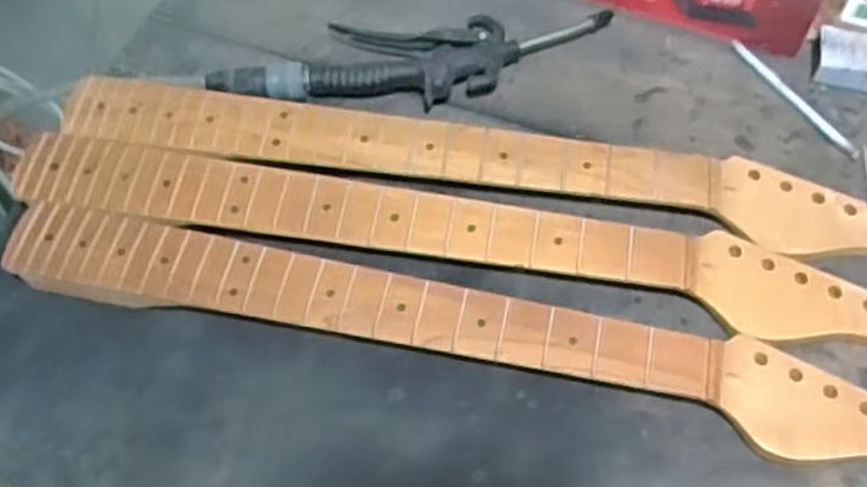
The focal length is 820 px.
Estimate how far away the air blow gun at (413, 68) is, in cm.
65.7
